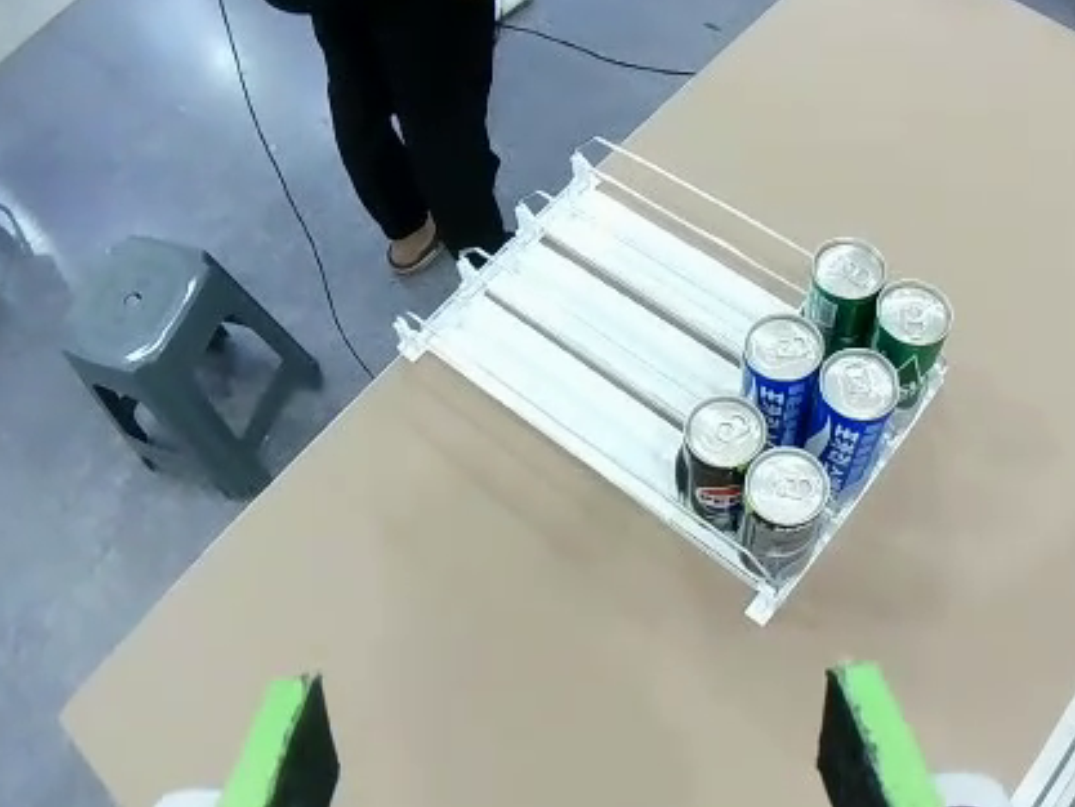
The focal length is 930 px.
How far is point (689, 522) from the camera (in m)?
0.67
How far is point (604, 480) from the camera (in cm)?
70.6
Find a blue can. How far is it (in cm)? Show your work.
Position in the image: (784, 341)
Endpoints: (743, 376), (814, 383)
Span in pixels = √((814 - 743)² + (383 - 376)²) = 71 px
Real span ≈ 4.6 cm
Distance = focal length × real span / span in pixels = 930 × 4.6 / 71 = 60.3 cm
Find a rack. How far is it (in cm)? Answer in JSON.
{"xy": [612, 315], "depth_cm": 76.7}
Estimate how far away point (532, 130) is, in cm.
214.9
